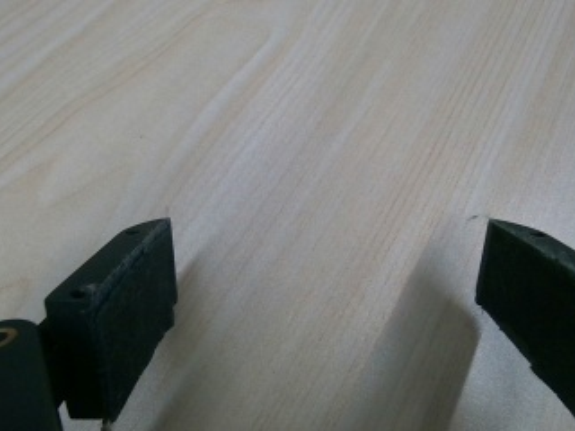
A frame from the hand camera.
Given the surface at (225,334) and the surface at (144,158), the farther one from the lens is the surface at (144,158).
Relative to the surface at (101,309), the surface at (291,324) is further back by 4.0 cm.
The distance from the surface at (291,324) to the surface at (353,221) is 3.5 cm.
From the viewpoint of this photo, the surface at (78,29) is 14.4 cm away.
The surface at (211,94) sits 13.3 cm from the camera.
distance from the surface at (78,29) to the surface at (211,94) is roughly 5.9 cm
The picture puts the surface at (353,221) at a depth of 11.5 cm.
